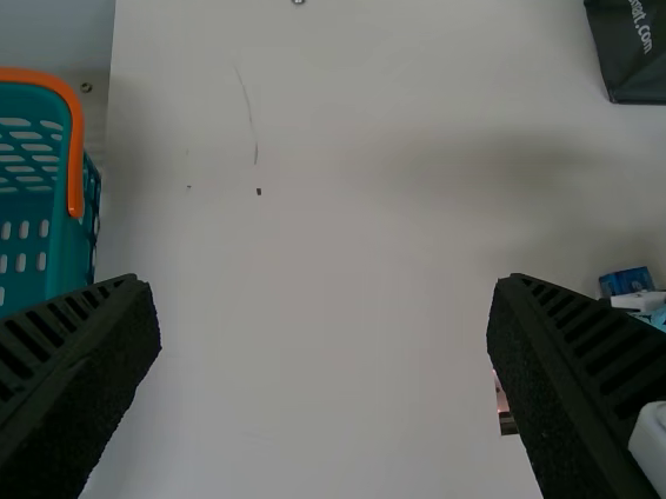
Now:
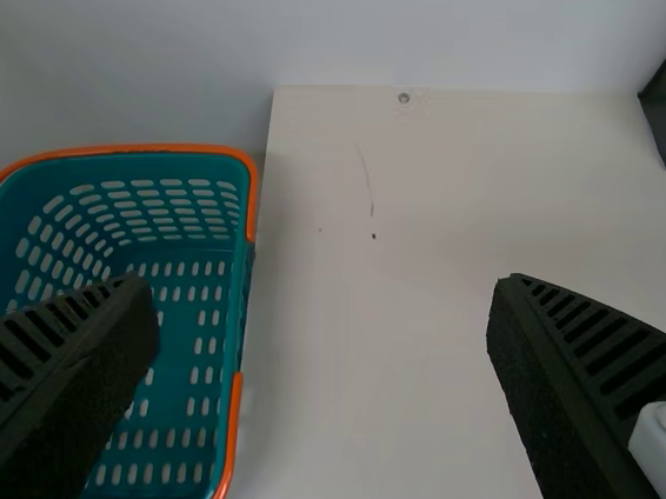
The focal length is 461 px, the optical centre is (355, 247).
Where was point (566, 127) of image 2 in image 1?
[499, 43]
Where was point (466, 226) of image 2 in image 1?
[376, 174]
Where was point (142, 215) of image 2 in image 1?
out of view
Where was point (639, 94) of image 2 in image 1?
[586, 1]
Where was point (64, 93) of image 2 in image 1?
out of view
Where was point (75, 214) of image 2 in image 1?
out of view
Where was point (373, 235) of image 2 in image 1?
[258, 191]
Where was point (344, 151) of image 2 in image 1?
[217, 73]
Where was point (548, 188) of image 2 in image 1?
[476, 123]
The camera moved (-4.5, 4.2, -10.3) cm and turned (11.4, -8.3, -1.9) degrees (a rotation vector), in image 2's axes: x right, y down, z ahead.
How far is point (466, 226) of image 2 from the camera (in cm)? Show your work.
Same point in image 1: (376, 174)
Lens distortion: small
Without the rotation = (376, 174) rotated by (-11.4, 8.3, 1.9) degrees = (444, 268)
Disparity in y = 268 - 226 = 42 px
Pixels from centre = 268 - 247 = 21 px
Depth = (focal length * move down - pixels from centre * move ahead) / disparity = (461 * 4.2 - 21 * (-10.3)) / 42 = (1936.2 - (-216.3)) / 42 = 2152.5 / 42 = 51.2 cm
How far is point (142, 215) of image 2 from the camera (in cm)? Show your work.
Same point in image 1: out of view, so can't triangulate
Depth ≈ 59.0 cm
